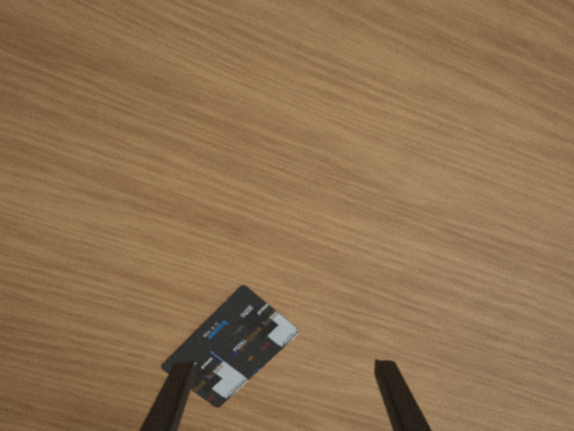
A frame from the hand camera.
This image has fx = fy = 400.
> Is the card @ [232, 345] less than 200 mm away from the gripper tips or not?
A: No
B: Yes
B
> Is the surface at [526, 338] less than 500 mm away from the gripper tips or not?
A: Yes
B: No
A
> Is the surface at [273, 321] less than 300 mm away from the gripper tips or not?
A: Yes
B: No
A
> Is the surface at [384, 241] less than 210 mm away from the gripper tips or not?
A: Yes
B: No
A
